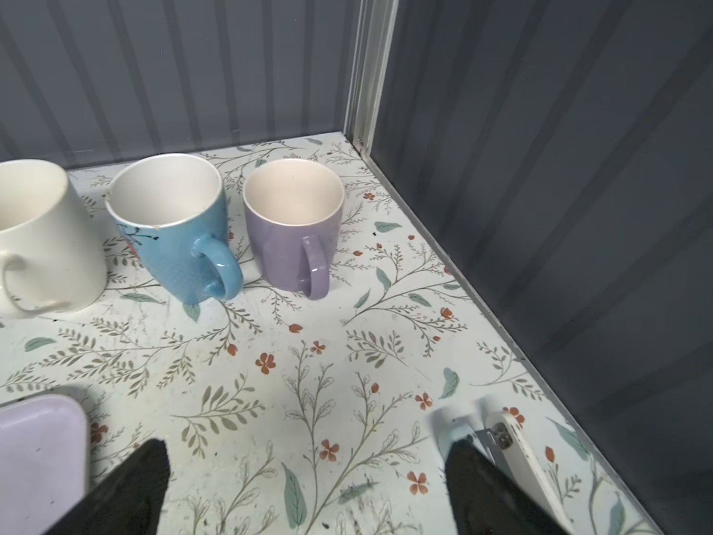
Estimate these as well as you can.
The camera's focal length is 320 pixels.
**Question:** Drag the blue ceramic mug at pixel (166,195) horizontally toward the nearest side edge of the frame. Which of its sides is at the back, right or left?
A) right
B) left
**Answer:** A

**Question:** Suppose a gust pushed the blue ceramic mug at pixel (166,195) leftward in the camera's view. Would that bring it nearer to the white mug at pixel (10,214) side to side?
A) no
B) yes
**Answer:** B

